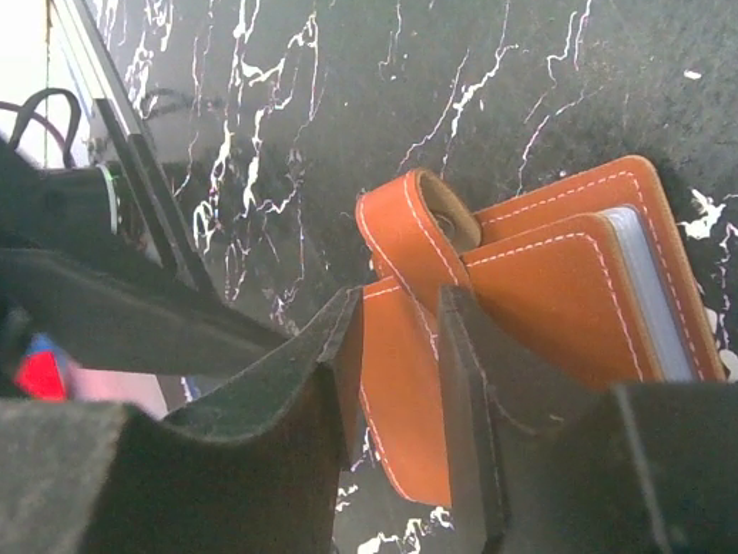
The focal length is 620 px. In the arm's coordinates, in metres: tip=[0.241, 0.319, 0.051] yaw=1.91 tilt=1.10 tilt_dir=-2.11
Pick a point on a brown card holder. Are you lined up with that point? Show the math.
Brown card holder: pixel (530, 251)
Going straight down, the gripper lands at: (402, 286)
Offset right in the picture ≈ 0.036 m
Offset up in the picture ≈ 0.013 m
Picture right, in the arm's axes = (cos(yaw), sin(yaw)) = (cos(1.91), sin(1.91)) = (-0.333, 0.943)
Picture up, in the arm's axes = (-sin(yaw), cos(yaw)) = (-0.943, -0.333)
Move = offset right × picture right + offset up × picture up = 0.036 × (-0.333, 0.943) + 0.013 × (-0.943, -0.333) = (-0.024, 0.030) m
Goal = tip + move = (0.241, 0.319) + (-0.024, 0.030) = (0.217, 0.349) m
Distance to move = √((-0.024)² + 0.030²) = 0.038 m
Lined up (within 0.02 m)? 0.038 ≥ 0.02, so no
